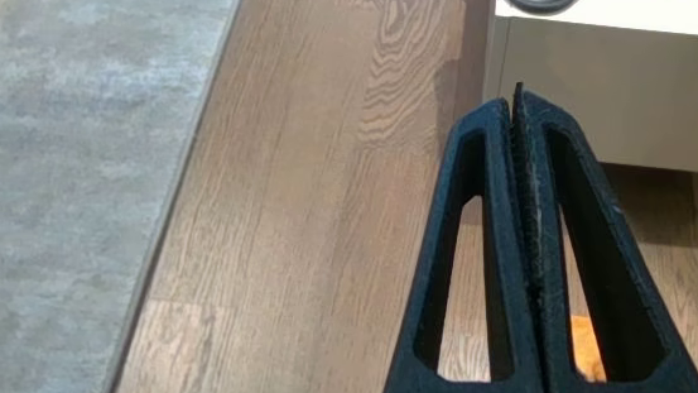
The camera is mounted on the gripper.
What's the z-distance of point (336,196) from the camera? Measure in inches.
about 51.7 in
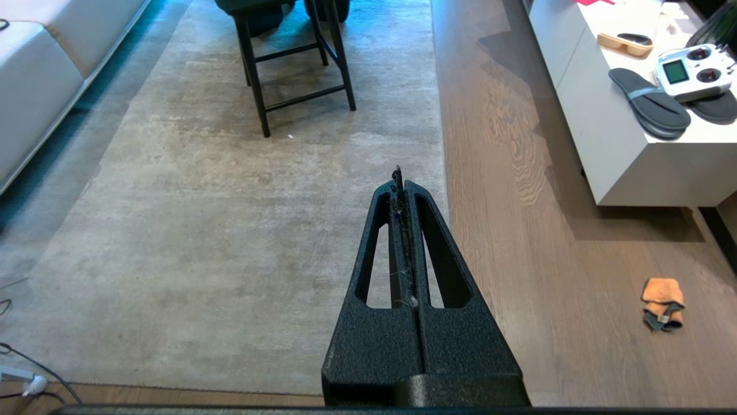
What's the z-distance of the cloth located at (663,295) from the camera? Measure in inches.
about 44.6 in
